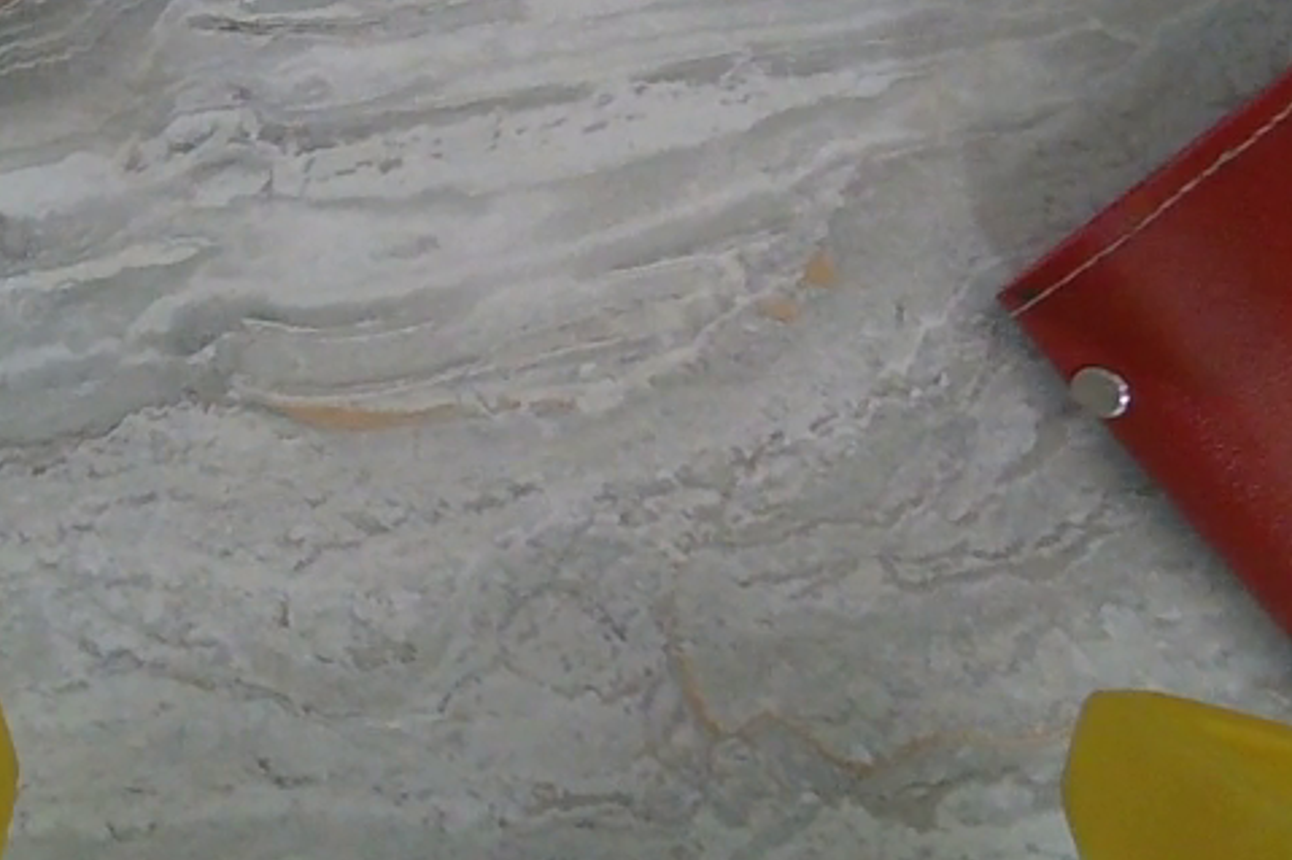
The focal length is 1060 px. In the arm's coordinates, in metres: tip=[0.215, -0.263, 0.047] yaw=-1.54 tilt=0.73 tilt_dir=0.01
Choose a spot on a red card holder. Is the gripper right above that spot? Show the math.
Red card holder: at (1201, 314)
Spot straight below the gripper: (533, 731)
Error right in the picture: about 0.083 m
Error up in the picture: about 0.048 m
Picture right, in the arm's axes = (cos(yaw), sin(yaw)) = (cos(-1.54), sin(-1.54)) = (0.031, -1.000)
Picture up, in the arm's axes = (-sin(yaw), cos(yaw)) = (1.000, 0.031)
Move = error right * picture right + error up * picture up = 0.083 * (0.031, -1.000) + 0.048 * (1.000, 0.031) = (0.051, -0.082) m
Target = tip + move = (0.215, -0.263) + (0.051, -0.082) = (0.266, -0.345) m
Distance to move = sqrt(0.051^2 + (-0.082)^2) = 0.097 m
Lined up (within 0.02 m)? 0.097 >= 0.02, so no
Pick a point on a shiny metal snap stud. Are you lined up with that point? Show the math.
Shiny metal snap stud: at (1099, 392)
Spot straight below the gripper: (533, 731)
Error right in the picture: about 0.069 m
Error up in the picture: about 0.039 m
Picture right, in the arm's axes = (cos(yaw), sin(yaw)) = (cos(-1.54), sin(-1.54)) = (0.031, -1.000)
Picture up, in the arm's axes = (-sin(yaw), cos(yaw)) = (1.000, 0.031)
Move = error right * picture right + error up * picture up = 0.069 * (0.031, -1.000) + 0.039 * (1.000, 0.031) = (0.041, -0.068) m
Target = tip + move = (0.215, -0.263) + (0.041, -0.068) = (0.256, -0.331) m
Distance to move = sqrt(0.041^2 + (-0.068)^2) = 0.079 m
Lined up (within 0.02 m)? 0.079 >= 0.02, so no
